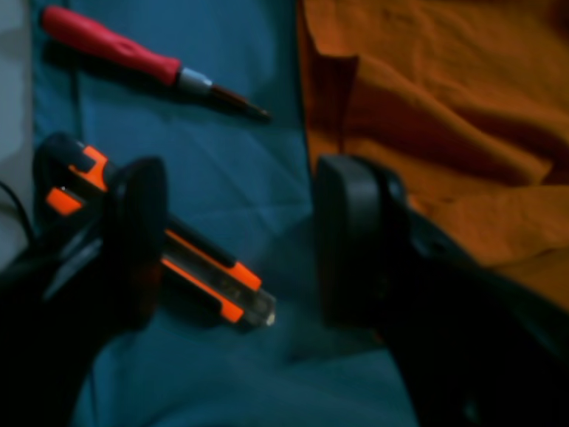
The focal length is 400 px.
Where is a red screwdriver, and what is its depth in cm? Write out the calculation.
Pixel: (69, 27)
Opposite edges: (41, 16), (270, 117)
Apparent span = √((270 − 41)² + (117 − 16)²) = 250 px
Actual span ≈ 14.2 cm
Depth = focal length × actual span / apparent span = 400 × 14.2 / 250 = 22.7 cm
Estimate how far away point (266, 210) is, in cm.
24.4
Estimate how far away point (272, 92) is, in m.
0.252
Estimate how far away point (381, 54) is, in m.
0.259
